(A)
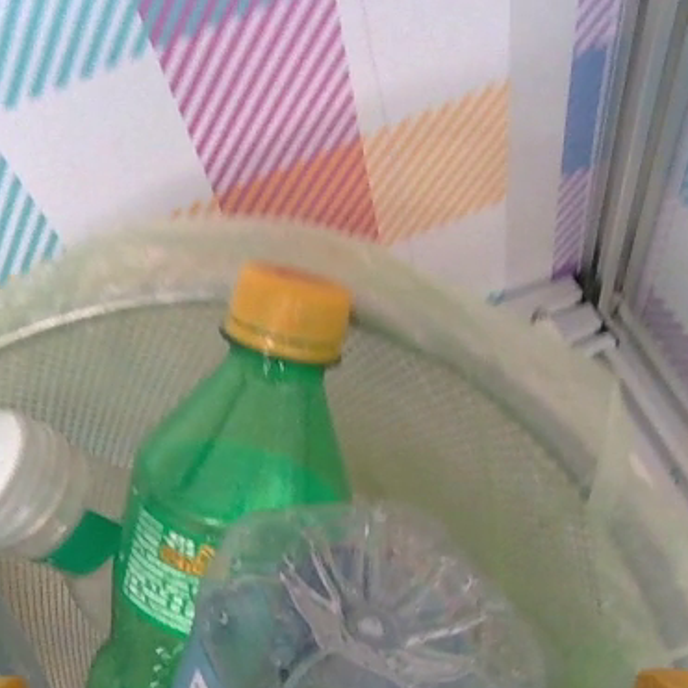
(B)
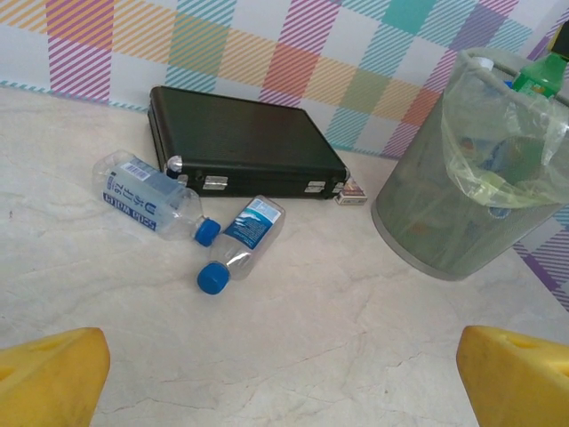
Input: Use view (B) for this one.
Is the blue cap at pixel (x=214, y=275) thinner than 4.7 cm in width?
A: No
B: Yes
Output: B
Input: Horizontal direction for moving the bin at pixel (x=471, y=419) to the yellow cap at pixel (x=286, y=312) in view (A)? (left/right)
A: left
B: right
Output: A
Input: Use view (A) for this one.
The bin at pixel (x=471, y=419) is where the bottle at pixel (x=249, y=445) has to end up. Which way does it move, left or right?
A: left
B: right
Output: B
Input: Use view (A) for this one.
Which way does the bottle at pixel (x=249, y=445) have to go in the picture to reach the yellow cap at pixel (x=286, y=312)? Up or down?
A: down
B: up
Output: B
